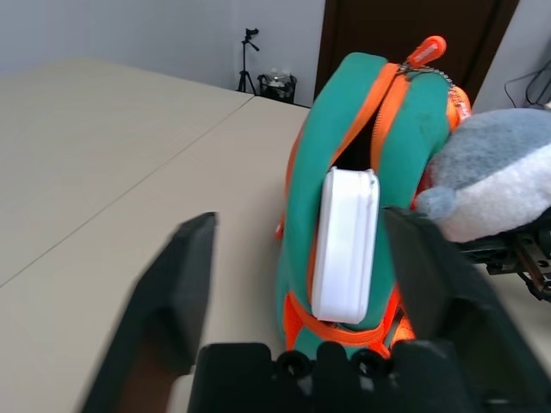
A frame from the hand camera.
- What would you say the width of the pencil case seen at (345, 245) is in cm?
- 3.0 cm
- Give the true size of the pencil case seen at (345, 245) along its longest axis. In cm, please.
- 8.7 cm
